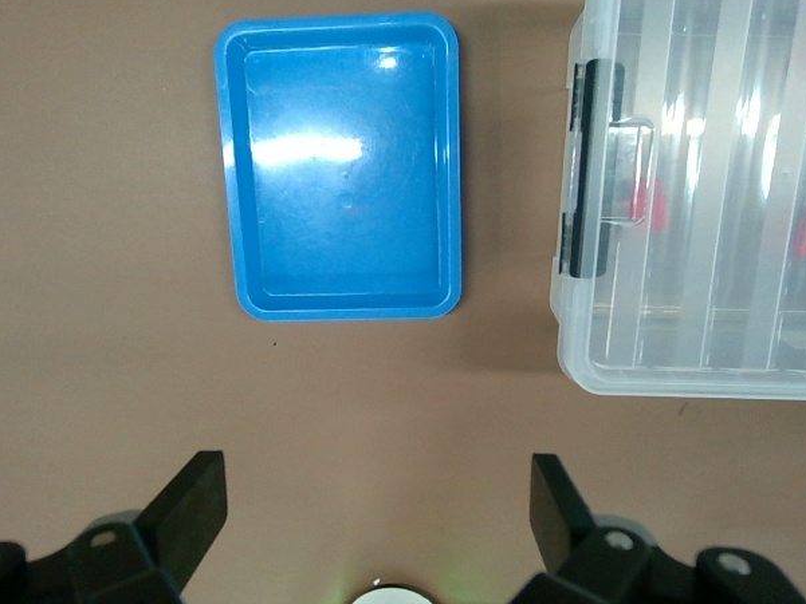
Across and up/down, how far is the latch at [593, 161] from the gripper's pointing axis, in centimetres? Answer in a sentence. Aligning the claw with the latch at [593, 161] in the gripper's frame takes 16.2 cm right and 14.4 cm up.
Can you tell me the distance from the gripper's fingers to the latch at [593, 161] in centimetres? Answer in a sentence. The gap between the jaw tips and the latch at [593, 161] is about 35.5 cm.
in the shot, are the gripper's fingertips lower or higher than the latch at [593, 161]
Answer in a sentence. The gripper's fingertips are lower in the shot.
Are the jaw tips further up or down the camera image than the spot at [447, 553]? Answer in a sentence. In the camera image, the jaw tips appear further up.
